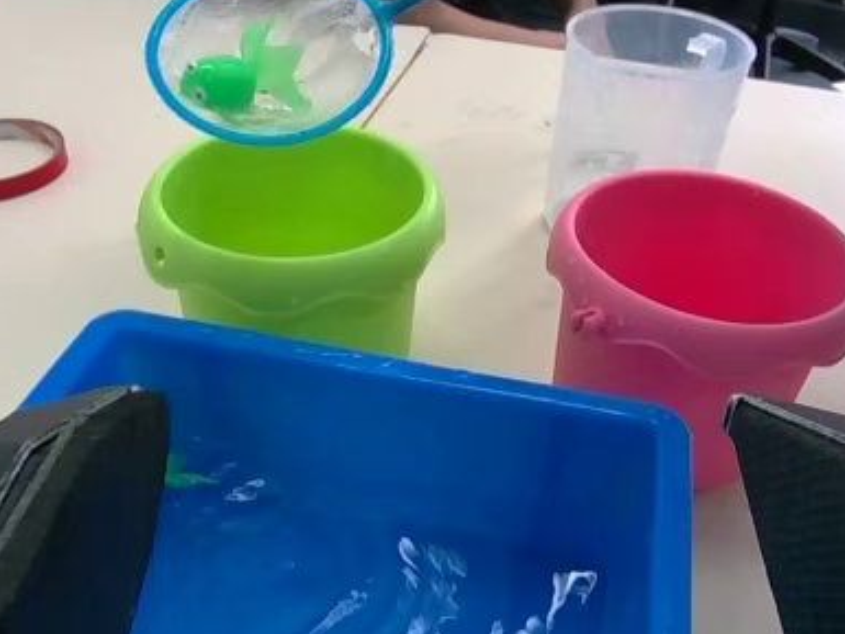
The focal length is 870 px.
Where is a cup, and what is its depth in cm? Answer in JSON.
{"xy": [655, 75], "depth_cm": 40.4}
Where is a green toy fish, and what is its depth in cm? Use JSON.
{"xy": [220, 82], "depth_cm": 29.1}
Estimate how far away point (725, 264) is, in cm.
35.7
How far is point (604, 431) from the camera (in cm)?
25.0
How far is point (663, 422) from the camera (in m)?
0.248
